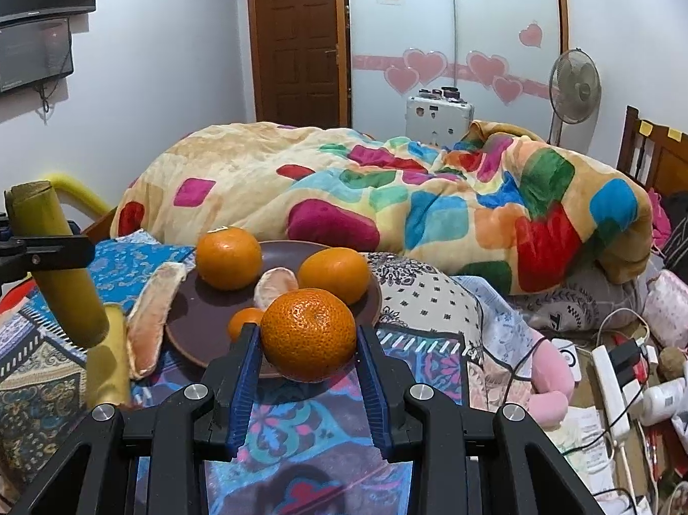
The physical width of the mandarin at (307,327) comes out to 1.4 inches.
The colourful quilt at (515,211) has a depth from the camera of 19.2 inches.
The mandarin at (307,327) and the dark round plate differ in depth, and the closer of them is the mandarin.
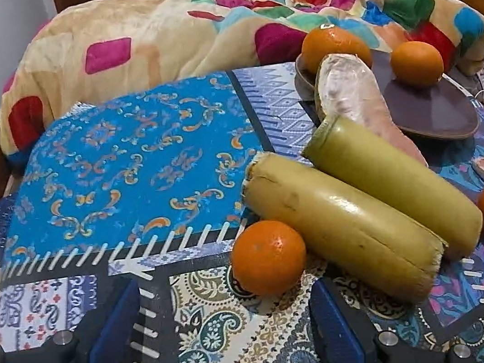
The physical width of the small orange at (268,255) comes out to 1.3 inches.
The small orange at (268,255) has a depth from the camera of 4.4 inches.
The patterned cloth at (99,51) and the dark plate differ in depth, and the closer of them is the dark plate.
